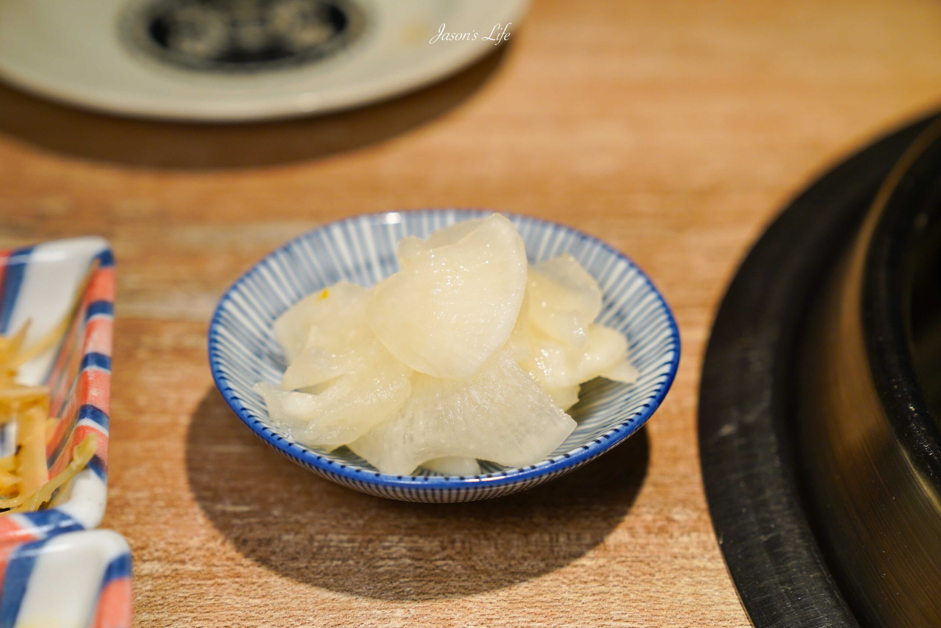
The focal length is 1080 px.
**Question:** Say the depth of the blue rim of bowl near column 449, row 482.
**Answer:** Looks like 22 cm.

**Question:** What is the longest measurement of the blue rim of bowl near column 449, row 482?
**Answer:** It's about 10 cm long.

